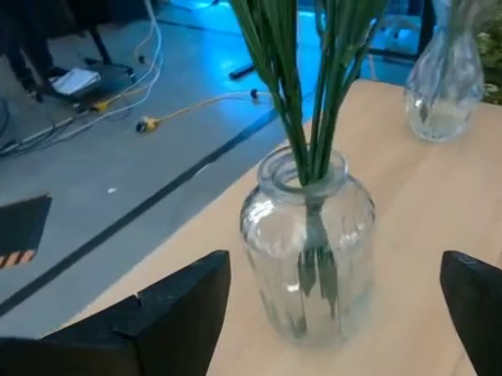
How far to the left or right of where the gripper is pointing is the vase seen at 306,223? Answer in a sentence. Lining my fingers up with the vase seen at 306,223 takes a sideways move of 0.7 centimetres to the left.
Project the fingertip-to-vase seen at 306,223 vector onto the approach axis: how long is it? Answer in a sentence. Ignoring sideways offset, the vase seen at 306,223 is ahead of the fingertips along the gripper's axis by 3.6 centimetres.
